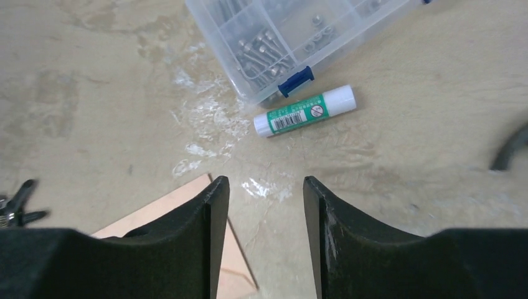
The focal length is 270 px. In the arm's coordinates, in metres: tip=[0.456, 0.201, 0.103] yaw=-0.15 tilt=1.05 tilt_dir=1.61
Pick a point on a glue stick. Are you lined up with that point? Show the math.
Glue stick: pixel (332, 103)
Going straight down, the gripper lands at: (297, 204)
Gap right in the image ≈ 0.034 m
Gap up in the image ≈ 0.074 m
Image right, in the arm's axes = (cos(yaw), sin(yaw)) = (cos(-0.15), sin(-0.15)) = (0.989, -0.149)
Image up, in the arm's axes = (-sin(yaw), cos(yaw)) = (0.149, 0.989)
Move = gap right × image right + gap up × image up = 0.034 × (0.989, -0.149) + 0.074 × (0.149, 0.989) = (0.045, 0.068) m
Target = tip + move = (0.456, 0.201) + (0.045, 0.068) = (0.501, 0.269) m
Length of the move = √(0.045² + 0.068²) = 0.082 m
Lined up (within 0.02 m)? 0.082 ≥ 0.02, so no
